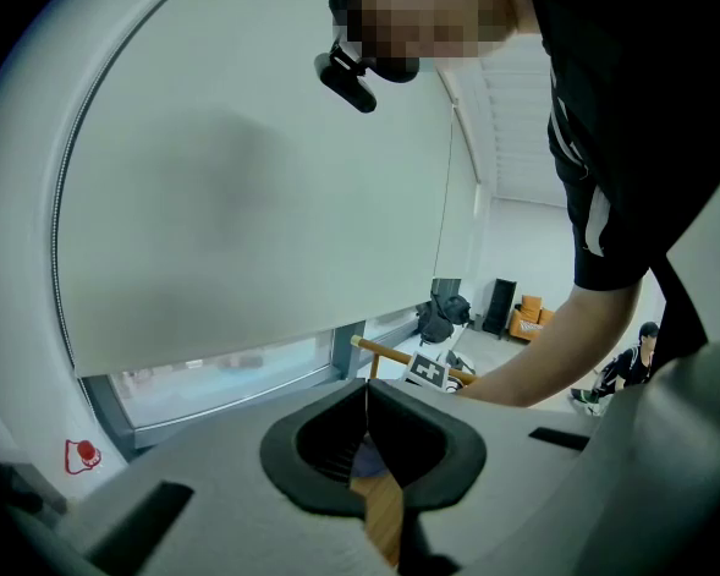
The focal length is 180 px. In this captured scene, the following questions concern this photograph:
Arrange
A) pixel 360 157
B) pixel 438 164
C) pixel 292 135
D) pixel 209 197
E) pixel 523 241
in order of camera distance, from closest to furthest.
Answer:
1. pixel 209 197
2. pixel 292 135
3. pixel 360 157
4. pixel 438 164
5. pixel 523 241

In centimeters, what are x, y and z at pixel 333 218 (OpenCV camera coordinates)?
(-8.1, -21.1, 53.3)

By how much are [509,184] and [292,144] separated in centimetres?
427.2

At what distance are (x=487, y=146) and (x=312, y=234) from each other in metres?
2.95

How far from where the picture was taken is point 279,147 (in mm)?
355

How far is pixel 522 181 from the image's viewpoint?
246.8 centimetres

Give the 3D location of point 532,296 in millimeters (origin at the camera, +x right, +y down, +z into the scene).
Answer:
(3283, 159, 2726)

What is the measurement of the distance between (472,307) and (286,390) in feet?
11.85

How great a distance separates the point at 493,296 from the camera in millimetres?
3004

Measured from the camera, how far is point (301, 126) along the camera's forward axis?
0.38 metres

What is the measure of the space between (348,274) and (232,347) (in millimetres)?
419

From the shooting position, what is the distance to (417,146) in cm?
82.5

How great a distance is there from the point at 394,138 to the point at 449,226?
1068mm

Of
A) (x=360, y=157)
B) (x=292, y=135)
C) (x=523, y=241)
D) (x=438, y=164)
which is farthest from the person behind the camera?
(x=523, y=241)

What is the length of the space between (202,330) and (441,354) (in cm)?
155.4

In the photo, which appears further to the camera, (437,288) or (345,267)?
(437,288)

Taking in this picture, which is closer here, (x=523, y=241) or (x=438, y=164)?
(x=438, y=164)

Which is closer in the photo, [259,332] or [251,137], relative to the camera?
[251,137]

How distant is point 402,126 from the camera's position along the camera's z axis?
69.1 centimetres

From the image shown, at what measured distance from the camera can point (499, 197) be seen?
9.975 ft

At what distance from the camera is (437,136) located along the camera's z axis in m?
1.00

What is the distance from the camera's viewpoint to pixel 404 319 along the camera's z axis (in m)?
1.61

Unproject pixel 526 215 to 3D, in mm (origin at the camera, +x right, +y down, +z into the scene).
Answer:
(3306, -1453, 2768)
